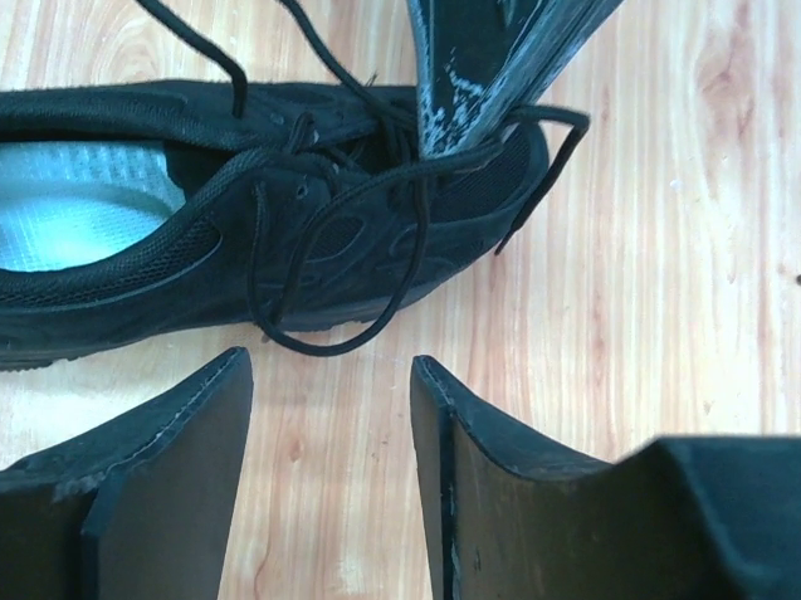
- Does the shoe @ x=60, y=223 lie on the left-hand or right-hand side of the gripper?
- The answer is left.
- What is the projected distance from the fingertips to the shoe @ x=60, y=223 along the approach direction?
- Roughly 5.9 cm ahead of the tips.
